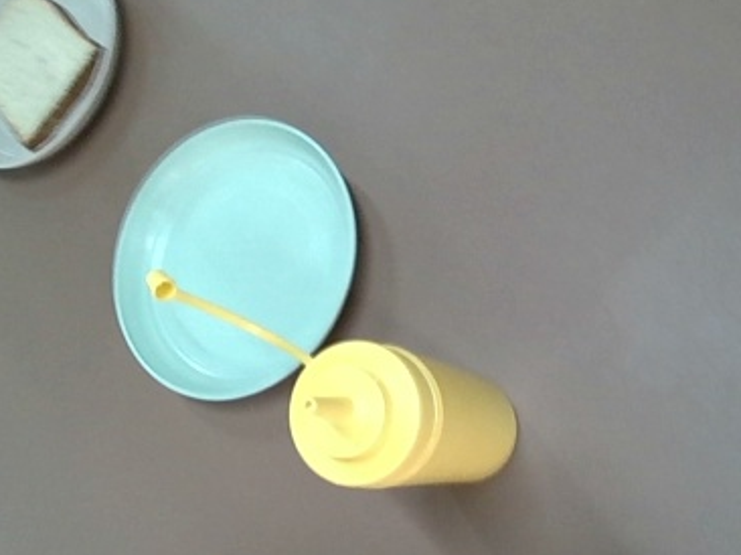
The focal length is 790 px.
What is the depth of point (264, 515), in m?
0.53
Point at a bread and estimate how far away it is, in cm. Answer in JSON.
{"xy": [35, 67], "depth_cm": 66.5}
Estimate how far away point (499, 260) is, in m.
0.49
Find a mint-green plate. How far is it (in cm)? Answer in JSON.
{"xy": [243, 213], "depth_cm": 56.2}
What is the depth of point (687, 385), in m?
0.43
